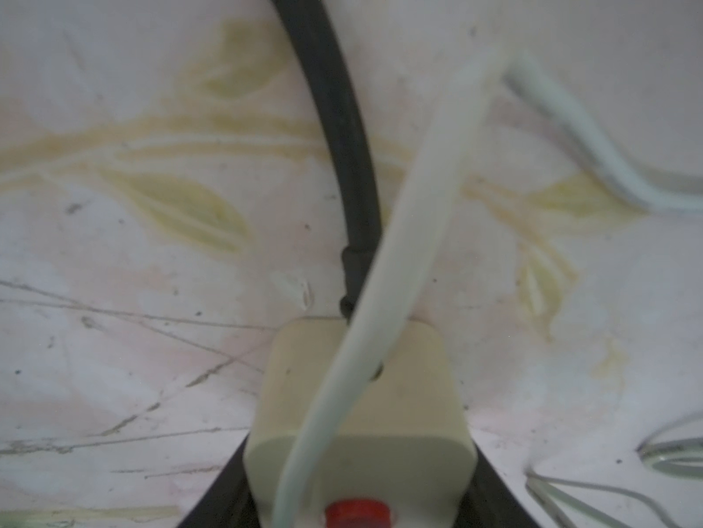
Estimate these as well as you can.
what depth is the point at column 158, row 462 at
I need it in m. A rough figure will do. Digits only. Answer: 0.10
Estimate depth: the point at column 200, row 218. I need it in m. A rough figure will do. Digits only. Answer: 0.06
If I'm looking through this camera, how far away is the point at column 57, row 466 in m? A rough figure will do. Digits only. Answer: 0.10
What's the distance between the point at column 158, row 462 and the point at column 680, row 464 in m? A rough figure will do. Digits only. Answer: 0.17
